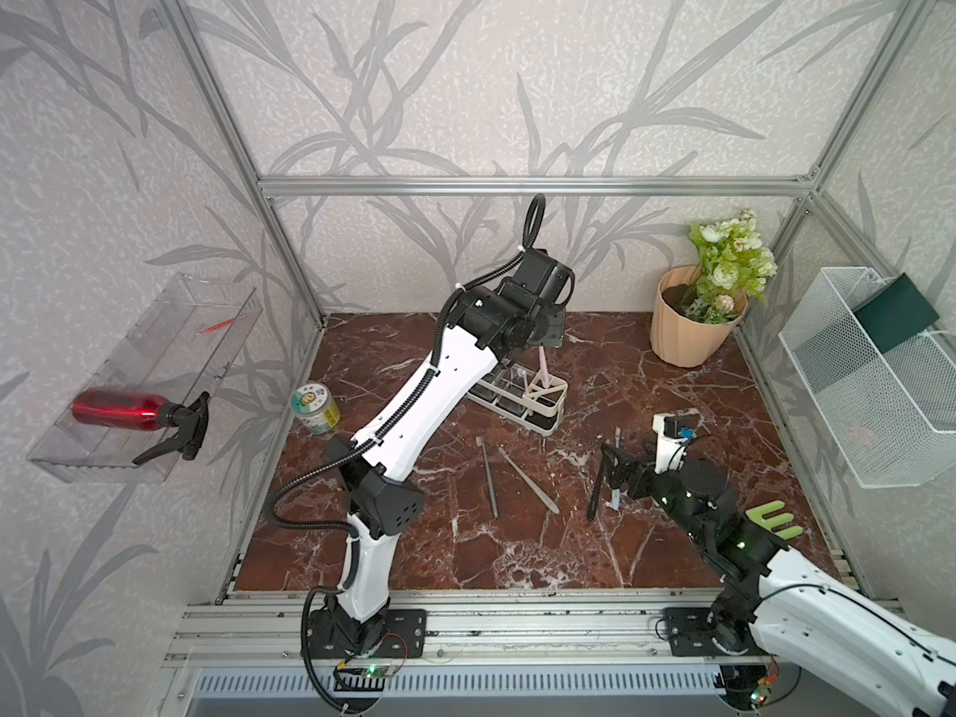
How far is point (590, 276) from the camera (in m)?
1.185
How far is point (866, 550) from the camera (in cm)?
85.4
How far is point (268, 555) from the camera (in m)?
0.846
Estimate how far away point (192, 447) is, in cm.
53.7
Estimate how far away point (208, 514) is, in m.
0.837
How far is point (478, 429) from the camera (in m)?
1.009
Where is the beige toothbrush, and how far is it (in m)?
(547, 500), 0.891 m
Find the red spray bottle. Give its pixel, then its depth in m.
(128, 409), 0.562 m
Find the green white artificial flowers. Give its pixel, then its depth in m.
(734, 267), 0.933 m
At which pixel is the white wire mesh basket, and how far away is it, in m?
(912, 418), 0.610 m
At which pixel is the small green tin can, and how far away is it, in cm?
(312, 403), 95.4 cm
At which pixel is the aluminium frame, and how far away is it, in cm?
(709, 184), 97.6 cm
